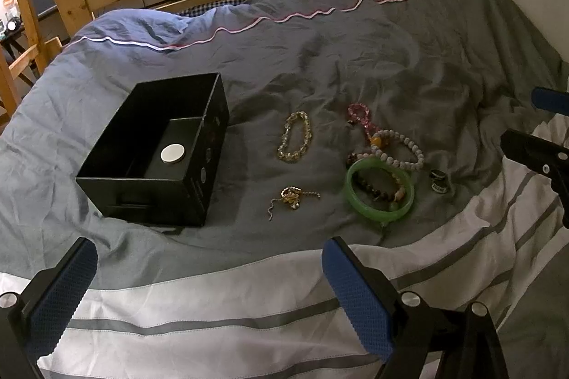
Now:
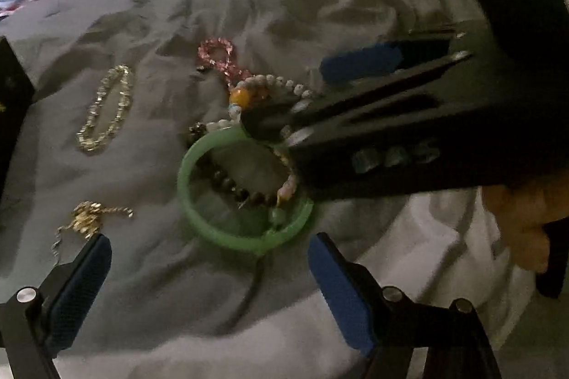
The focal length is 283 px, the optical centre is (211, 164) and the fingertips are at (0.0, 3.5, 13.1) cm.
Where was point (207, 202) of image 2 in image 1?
[360, 195]
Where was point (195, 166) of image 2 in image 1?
[352, 176]
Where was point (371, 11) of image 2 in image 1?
[452, 90]
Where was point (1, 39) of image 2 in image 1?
[218, 76]
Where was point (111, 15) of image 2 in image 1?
[287, 75]
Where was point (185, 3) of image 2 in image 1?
[336, 75]
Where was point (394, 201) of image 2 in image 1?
[455, 207]
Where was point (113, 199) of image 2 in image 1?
[307, 187]
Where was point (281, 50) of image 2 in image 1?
[397, 115]
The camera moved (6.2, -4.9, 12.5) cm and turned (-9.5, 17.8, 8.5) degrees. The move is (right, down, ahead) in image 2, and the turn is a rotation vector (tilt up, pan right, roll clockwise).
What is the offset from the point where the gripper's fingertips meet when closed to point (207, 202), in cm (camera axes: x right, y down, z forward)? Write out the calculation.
In image 1: (360, 195)
Lens distortion: significant, but it mostly cancels in the depth
With the camera's turn undone = (360, 195) rotated by (9.5, -17.8, -8.5) degrees = (260, 133)
Shift in y = 133 - 202 = -69 px
Pixels from centre = 133 - 164 = -31 px
Depth = (focal length * move down - pixels from centre * move ahead) / shift = (283 * (-4.9) - (-31) * 12.5) / (-69) = (-1386.7 - (-387.5)) / (-69) = -999.2 / (-69) = 14.5 cm
Right of the camera = (x - centre x) * depth / focal length = (207 - 211) * 14.5 / 283 = -0.2 cm
Down from the camera = (y - centre y) * depth / focal length = (202 - 164) * 14.5 / 283 = 1.9 cm
Offset = (right, down, depth) - fingertips = (-0.2, 1.9, 14.5) - (0.0, 3.5, 13.1) = (-0.2, -1.6, 1.4) cm
Between the fingers? no
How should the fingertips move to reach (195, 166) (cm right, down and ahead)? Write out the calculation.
In image 1: (352, 176)
Lens distortion: too large to triangulate
Estimated depth ≈ 16.5 cm
Right of the camera = (x - centre x) * depth / focal length = (195 - 211) * 16.5 / 283 = -0.9 cm
Down from the camera = (y - centre y) * depth / focal length = (166 - 164) * 16.5 / 283 = 0.1 cm
Offset = (right, down, depth) - fingertips = (-0.9, 0.1, 16.5) - (0.0, 3.5, 13.1) = (-0.9, -3.4, 3.4) cm
Between the fingers? no
